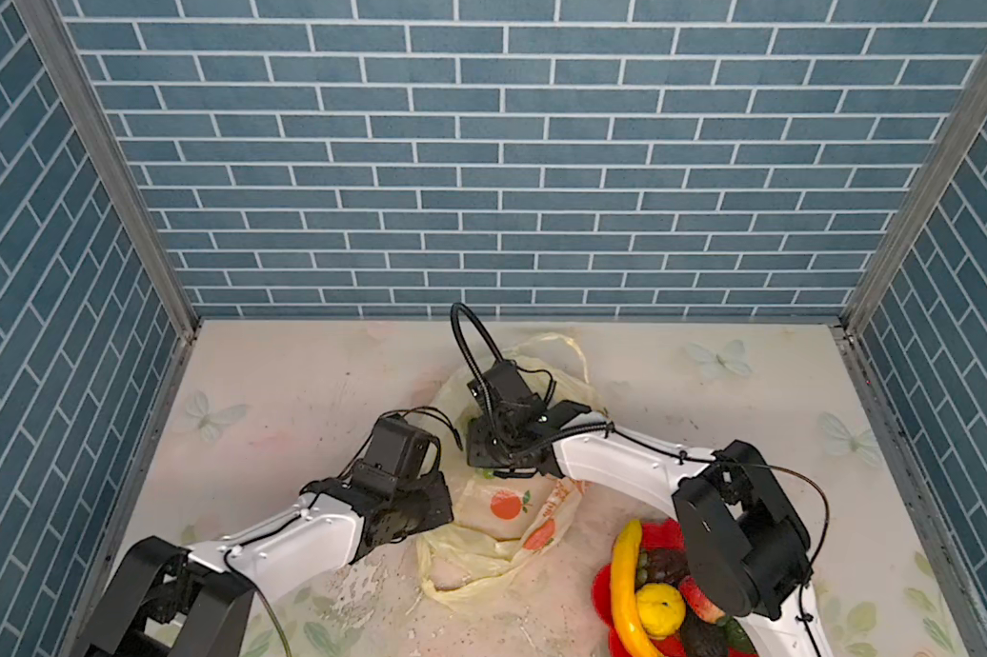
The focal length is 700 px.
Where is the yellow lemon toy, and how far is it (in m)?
(661, 608), 0.844 m
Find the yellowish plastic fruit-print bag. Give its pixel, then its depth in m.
(500, 527), 0.982 m
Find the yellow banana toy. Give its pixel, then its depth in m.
(624, 560), 0.872 m
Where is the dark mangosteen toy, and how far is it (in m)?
(655, 566), 0.890 m
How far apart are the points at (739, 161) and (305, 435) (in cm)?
77.2
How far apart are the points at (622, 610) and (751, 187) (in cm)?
65.8
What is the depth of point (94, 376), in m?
0.99
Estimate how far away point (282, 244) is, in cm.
113.8
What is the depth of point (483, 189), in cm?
106.4
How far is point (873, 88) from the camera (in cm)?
94.5
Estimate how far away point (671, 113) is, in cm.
97.1
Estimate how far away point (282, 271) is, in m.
1.19
